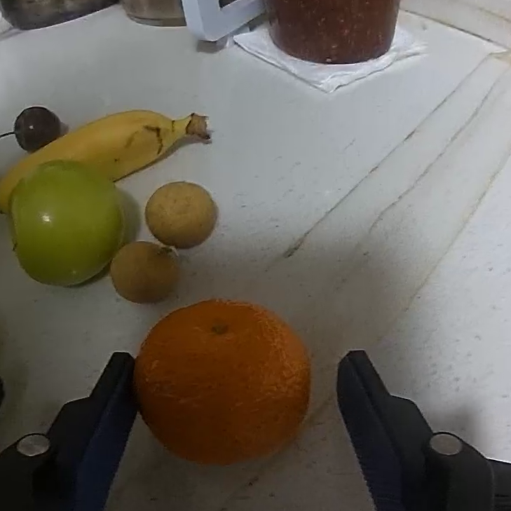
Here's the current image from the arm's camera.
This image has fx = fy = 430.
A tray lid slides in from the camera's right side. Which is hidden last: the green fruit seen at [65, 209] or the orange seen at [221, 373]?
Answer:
the green fruit
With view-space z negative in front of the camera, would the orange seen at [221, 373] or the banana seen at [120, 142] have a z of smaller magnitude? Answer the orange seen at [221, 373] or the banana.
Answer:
the orange
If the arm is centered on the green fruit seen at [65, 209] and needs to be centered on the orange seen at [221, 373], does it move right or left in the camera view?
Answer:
right
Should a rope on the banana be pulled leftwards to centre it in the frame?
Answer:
no
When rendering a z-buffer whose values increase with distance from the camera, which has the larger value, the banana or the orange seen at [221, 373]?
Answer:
the banana
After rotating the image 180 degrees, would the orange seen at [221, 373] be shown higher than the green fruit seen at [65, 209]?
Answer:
yes
